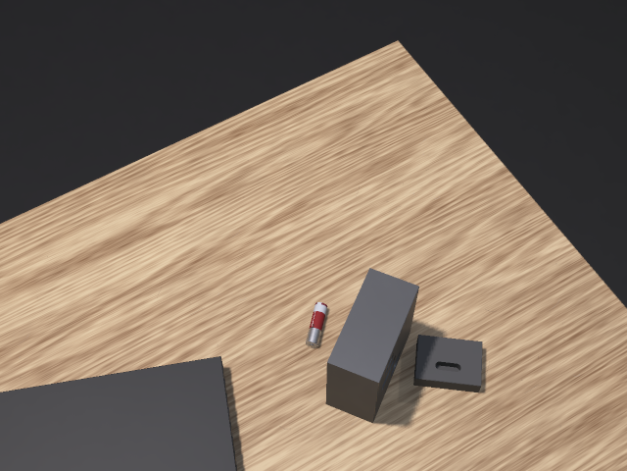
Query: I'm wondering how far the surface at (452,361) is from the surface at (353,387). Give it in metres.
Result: 0.135
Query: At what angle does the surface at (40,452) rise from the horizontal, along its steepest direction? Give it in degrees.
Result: 0
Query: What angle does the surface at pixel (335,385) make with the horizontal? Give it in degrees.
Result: 90
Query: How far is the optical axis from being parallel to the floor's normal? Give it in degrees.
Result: 31
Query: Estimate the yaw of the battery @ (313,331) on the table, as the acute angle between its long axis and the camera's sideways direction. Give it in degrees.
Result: 77
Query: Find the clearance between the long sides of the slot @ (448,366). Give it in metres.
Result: 0.010
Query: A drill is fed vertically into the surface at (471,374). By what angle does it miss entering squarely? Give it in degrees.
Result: 0
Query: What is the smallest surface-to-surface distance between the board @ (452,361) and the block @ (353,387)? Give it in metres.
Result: 0.010
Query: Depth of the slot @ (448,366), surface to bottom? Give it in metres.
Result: 0.011
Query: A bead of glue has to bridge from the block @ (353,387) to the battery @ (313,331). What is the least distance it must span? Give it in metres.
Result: 0.033
